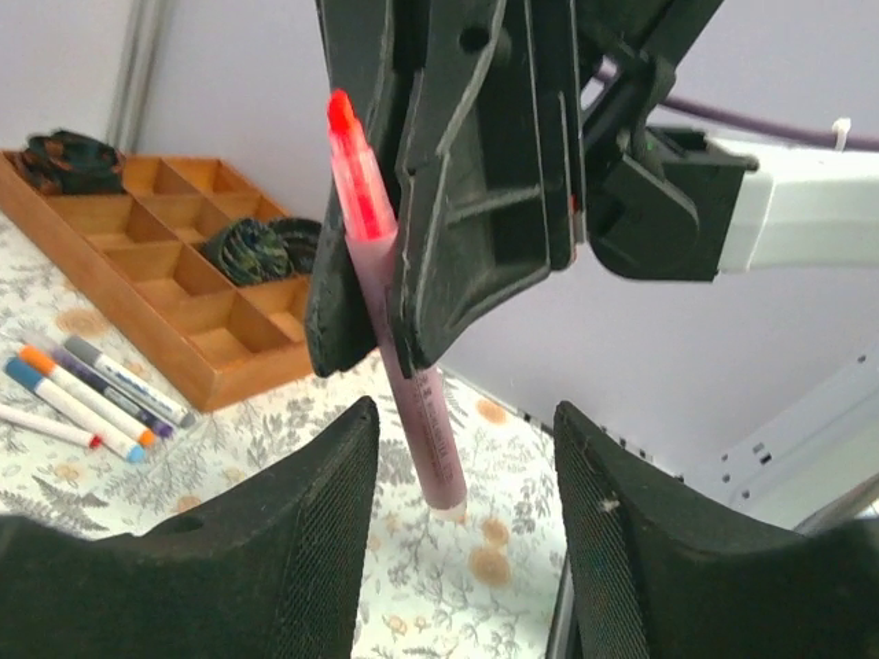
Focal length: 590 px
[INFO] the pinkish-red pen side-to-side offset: left by 20 mm
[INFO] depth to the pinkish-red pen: 120 mm
